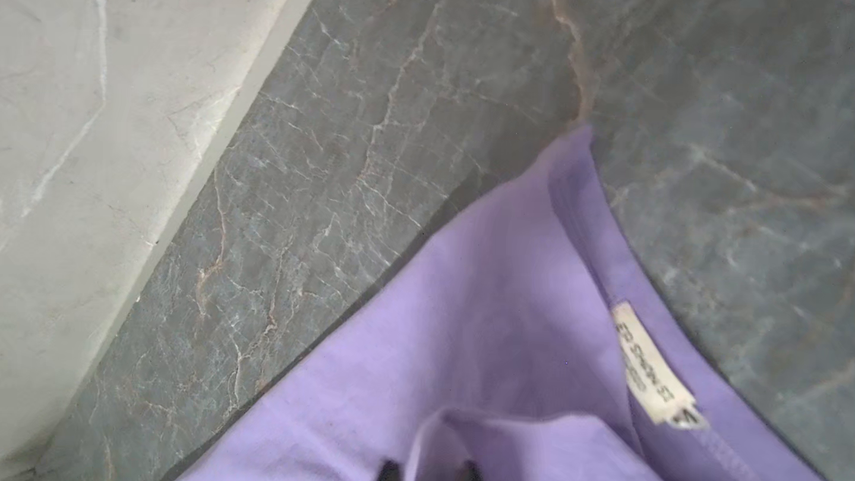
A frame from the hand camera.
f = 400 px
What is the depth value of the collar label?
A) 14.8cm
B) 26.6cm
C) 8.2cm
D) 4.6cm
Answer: A)
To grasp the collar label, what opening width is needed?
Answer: 1.6cm
